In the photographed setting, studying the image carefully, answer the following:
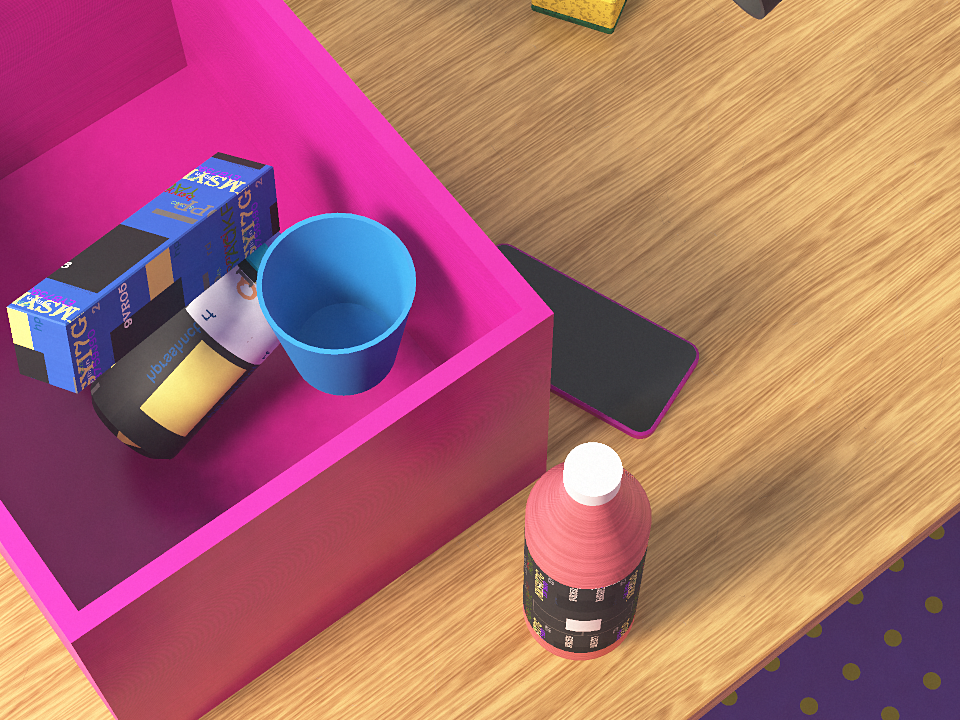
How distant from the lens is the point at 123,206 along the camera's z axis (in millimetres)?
1356

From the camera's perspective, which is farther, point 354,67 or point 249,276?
point 354,67

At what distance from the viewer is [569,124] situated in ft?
4.540

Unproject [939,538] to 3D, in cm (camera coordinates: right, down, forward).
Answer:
(46.1, 17.9, 204.2)

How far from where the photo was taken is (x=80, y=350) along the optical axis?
105.1 centimetres

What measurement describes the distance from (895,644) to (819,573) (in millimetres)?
792

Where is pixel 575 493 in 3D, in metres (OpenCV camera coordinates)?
(0.049, 0.068, 1.039)

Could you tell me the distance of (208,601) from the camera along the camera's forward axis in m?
1.073

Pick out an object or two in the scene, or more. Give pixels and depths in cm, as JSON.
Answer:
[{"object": "bottle", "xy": [584, 553], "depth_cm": 107.5}, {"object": "box", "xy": [143, 272], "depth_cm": 108.1}]

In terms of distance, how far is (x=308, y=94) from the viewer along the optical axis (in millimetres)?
1186

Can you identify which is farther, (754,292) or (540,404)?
(754,292)

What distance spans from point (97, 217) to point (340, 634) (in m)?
0.334

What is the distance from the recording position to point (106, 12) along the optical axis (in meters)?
1.301

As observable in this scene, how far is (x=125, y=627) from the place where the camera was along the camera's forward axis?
40.45 inches

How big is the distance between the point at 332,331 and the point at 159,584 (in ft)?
0.790

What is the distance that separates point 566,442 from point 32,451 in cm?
33.6

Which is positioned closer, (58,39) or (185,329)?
(185,329)

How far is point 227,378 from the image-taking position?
1205 millimetres
